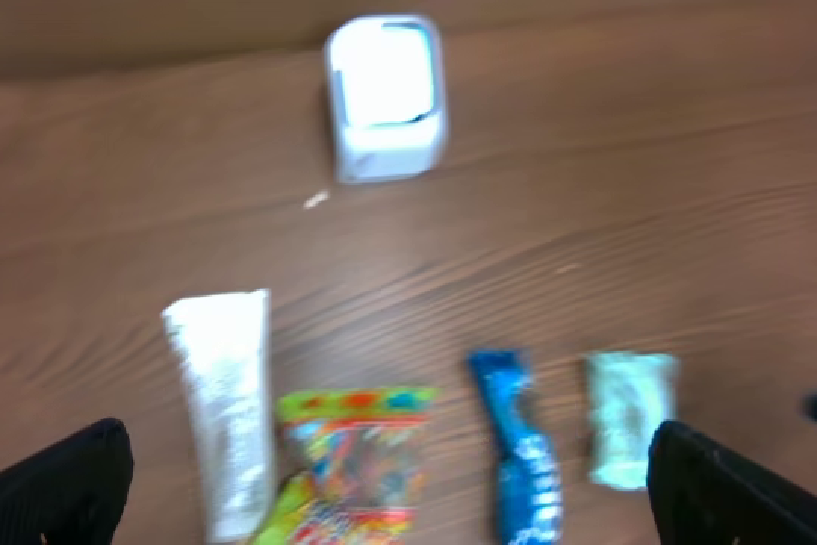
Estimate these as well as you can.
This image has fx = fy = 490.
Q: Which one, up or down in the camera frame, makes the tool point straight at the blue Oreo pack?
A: Down, in its own frame.
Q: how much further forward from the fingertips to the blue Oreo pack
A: 20.8 centimeters or so.
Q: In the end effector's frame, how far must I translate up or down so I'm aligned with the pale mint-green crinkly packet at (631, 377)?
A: Move 20.8 centimeters down.
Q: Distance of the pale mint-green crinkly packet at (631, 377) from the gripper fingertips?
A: 42.1 centimeters in a straight line.
